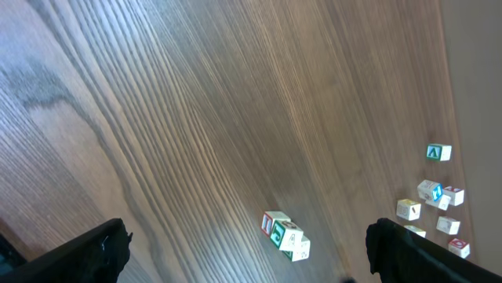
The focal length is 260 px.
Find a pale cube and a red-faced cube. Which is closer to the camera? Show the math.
Pale cube: pixel (449, 225), depth ≈ 55.6 cm
Red-faced cube: pixel (272, 216), depth ≈ 36.6 cm
Compare the depths: 36.6 < 55.6
Answer: red-faced cube
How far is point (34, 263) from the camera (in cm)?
6.2
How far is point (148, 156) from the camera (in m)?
0.304
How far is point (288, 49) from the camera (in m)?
0.358
